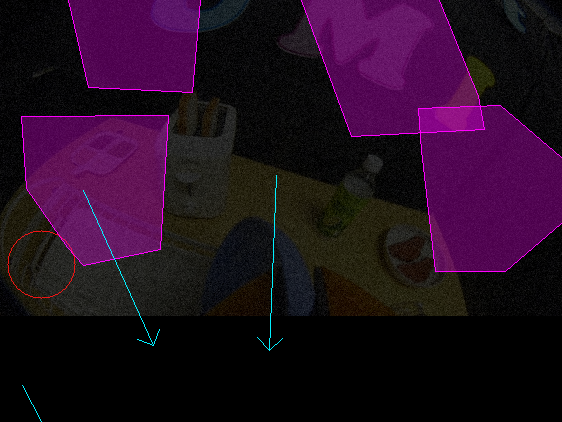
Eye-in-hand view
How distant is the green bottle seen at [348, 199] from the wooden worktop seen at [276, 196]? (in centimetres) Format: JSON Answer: {"result_cm": 18.5}
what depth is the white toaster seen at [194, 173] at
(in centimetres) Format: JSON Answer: {"result_cm": 29.6}
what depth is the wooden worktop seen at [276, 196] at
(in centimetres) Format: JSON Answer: {"result_cm": 48.2}
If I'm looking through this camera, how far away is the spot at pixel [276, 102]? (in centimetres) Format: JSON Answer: {"result_cm": 54.4}
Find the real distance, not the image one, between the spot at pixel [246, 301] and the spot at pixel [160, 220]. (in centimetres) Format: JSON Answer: {"result_cm": 32.2}
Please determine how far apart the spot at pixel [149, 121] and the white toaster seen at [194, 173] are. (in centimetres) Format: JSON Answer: {"result_cm": 42.7}
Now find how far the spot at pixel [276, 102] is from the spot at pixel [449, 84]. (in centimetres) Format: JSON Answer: {"result_cm": 50.5}
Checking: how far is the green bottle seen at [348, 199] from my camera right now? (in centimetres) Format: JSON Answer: {"result_cm": 34.3}
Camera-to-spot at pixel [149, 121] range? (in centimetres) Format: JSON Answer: {"result_cm": 58.4}
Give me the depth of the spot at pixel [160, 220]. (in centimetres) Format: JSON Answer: {"result_cm": 33.9}
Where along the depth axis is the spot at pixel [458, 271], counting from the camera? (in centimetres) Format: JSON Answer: {"result_cm": 60.2}
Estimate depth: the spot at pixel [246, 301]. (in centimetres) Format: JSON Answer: {"result_cm": 8.7}
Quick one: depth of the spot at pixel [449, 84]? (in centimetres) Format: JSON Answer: {"result_cm": 48.1}
